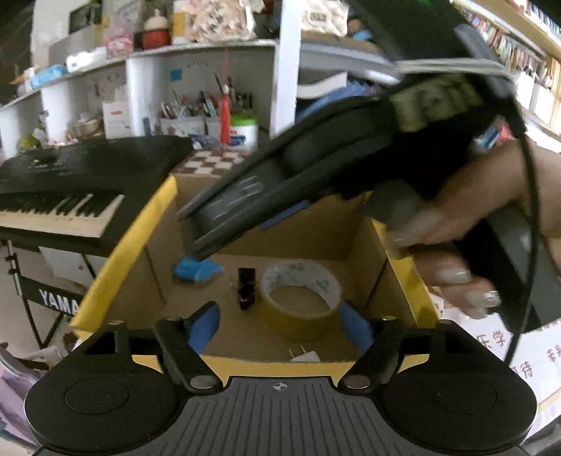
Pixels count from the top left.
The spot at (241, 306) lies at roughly 11 inches from the camera.
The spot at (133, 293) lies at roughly 8 inches from the camera.
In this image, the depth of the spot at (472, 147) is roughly 3 inches.
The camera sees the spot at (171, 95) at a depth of 27 inches.
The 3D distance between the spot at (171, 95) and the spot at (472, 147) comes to 34 inches.
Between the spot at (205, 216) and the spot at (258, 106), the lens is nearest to the spot at (205, 216).
